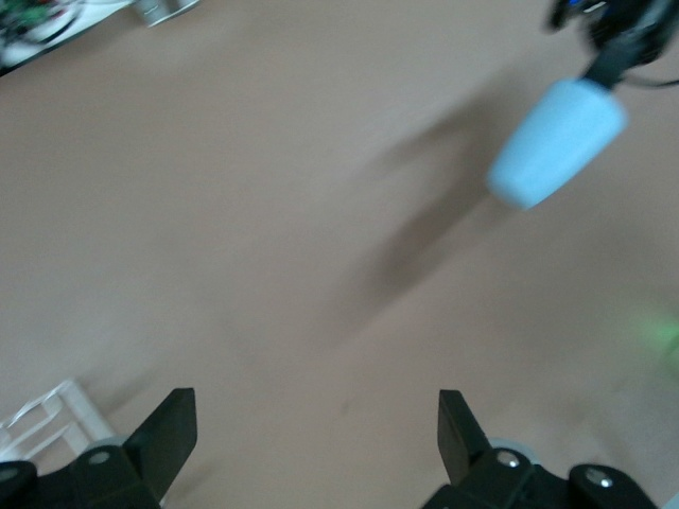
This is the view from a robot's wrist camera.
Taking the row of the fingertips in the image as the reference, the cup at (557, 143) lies above it.
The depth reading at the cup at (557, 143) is 41.3cm.
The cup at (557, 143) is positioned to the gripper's right.
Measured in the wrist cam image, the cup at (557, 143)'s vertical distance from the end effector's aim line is 15.7cm up.
